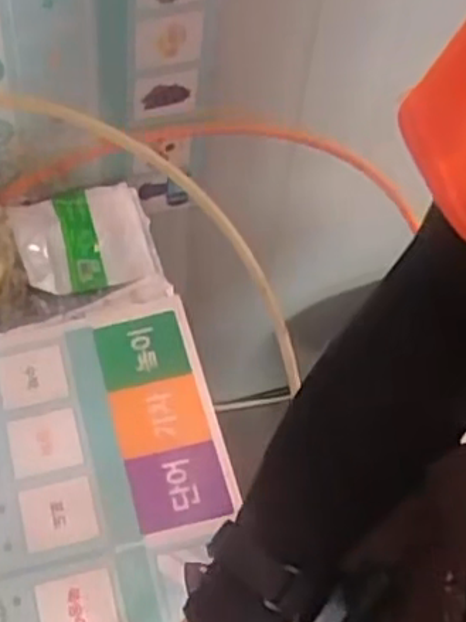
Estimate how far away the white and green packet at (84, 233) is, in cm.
91.0
